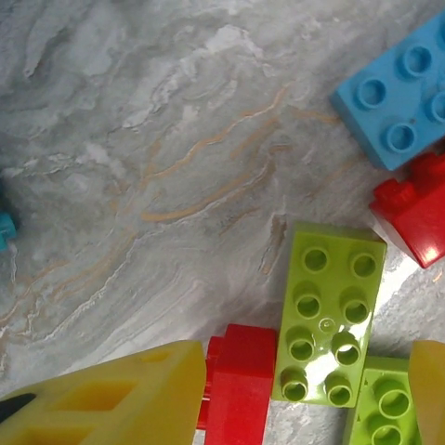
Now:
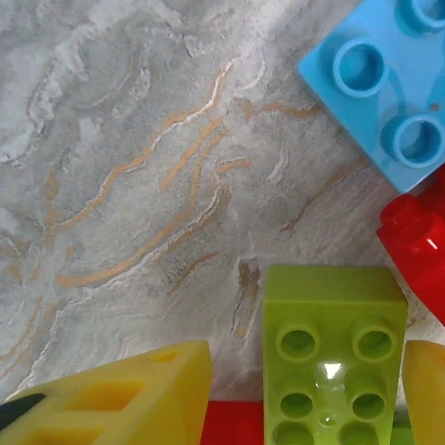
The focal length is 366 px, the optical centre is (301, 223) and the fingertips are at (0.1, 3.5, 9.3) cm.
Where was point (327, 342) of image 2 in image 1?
[334, 262]
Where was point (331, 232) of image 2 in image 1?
[338, 202]
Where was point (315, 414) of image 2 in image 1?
[318, 320]
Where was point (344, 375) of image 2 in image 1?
[341, 291]
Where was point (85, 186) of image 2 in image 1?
[178, 150]
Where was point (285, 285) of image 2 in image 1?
[307, 229]
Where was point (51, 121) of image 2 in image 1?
[165, 104]
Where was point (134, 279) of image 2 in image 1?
[197, 220]
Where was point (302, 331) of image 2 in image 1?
[320, 251]
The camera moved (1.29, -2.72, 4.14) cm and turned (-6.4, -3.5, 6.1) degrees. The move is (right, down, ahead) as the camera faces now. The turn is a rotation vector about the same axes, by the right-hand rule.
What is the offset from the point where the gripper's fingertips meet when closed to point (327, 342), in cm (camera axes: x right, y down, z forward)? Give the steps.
Match in image 1: (334, 262)
Lens distortion: small
Corrected for the turn = (334, 262) rotated by (6.4, 3.5, -6.1) degrees = (358, 216)
Parallax in y = 216 - 342 = -126 px
Pixels from centre = 216 - 223 = -7 px
Depth = (focal length * move down - pixels from centre * move ahead) / parallax = (366 * (-2.72) - (-7) * 4.14) / (-126) = (-995.52 - (-28.98)) / (-126) = -966.54 / (-126) = 7.7 cm
Right of the camera = (x - centre x) * depth / focal length = (327 - 301) * 7.7 / 366 = 0.5 cm
Down from the camera = (y - centre y) * depth / focal length = (342 - 223) * 7.7 / 366 = 2.5 cm
Offset = (right, down, depth) - fingertips = (0.5, 2.5, 7.7) - (0.1, 3.5, 9.3) = (0.4, -1.0, -1.6) cm
Is that point where the fingertips would close? maybe
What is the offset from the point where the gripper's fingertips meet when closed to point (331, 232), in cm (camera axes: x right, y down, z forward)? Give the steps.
Match in image 1: (338, 202)
Lens distortion: small
Corrected for the turn = (338, 202) rotated by (6.4, 3.5, -6.1) degrees = (357, 155)
Parallax in y = 155 - 232 = -77 px
Pixels from centre = 155 - 223 = -68 px
Depth = (focal length * move down - pixels from centre * move ahead) / parallax = (366 * (-2.72) - (-68) * 4.14) / (-77) = (-995.52 - (-281.52)) / (-77) = -714 / (-77) = 9.3 cm
Right of the camera = (x - centre x) * depth / focal length = (331 - 301) * 9.3 / 366 = 0.8 cm
Down from the camera = (y - centre y) * depth / focal length = (232 - 223) * 9.3 / 366 = 0.2 cm
Offset = (right, down, depth) - fingertips = (0.8, 0.2, 9.3) - (0.1, 3.5, 9.3) = (0.7, -3.3, 0.0) cm
Is that point where the fingertips would close? no
